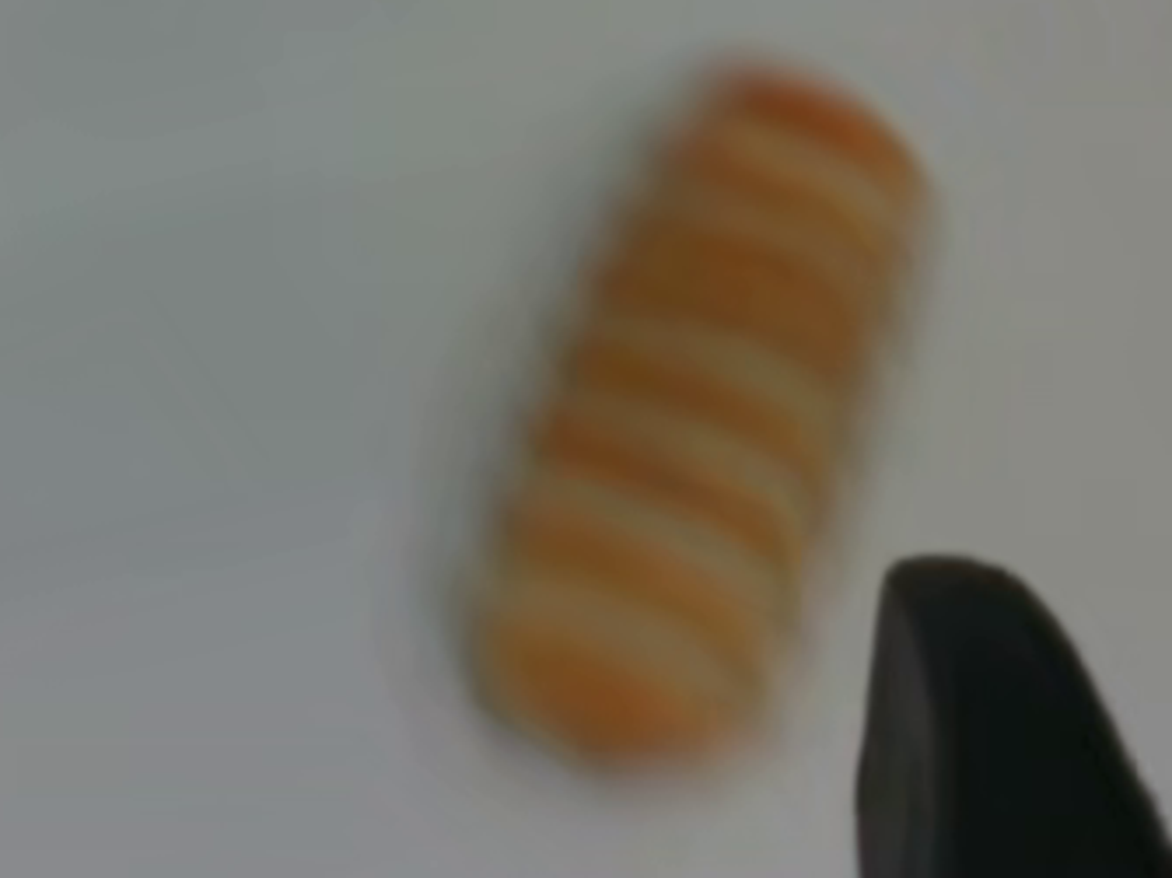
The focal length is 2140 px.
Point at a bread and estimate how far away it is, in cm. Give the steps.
Position in the image: (701, 414)
Endpoints: (581, 761), (811, 82)
Span in pixels = √((811 - 581)² + (761 - 82)²) = 717 px
Actual span ≈ 14.7 cm
Depth = focal length × actual span / span in pixels = 2140 × 14.7 / 717 = 43.9 cm
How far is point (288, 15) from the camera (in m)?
0.505
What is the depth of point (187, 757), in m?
0.426
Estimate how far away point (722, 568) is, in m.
0.393
